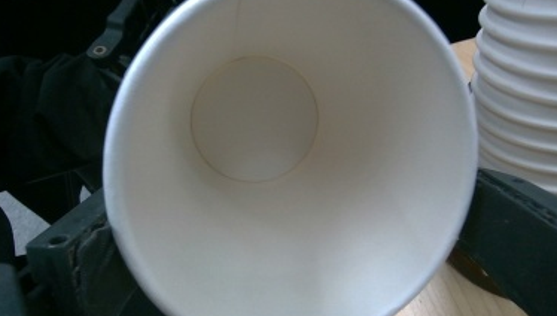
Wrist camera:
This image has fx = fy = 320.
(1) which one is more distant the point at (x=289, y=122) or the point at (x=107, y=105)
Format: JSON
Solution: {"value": "point at (x=107, y=105)"}
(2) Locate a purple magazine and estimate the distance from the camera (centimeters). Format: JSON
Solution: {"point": null, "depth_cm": null}
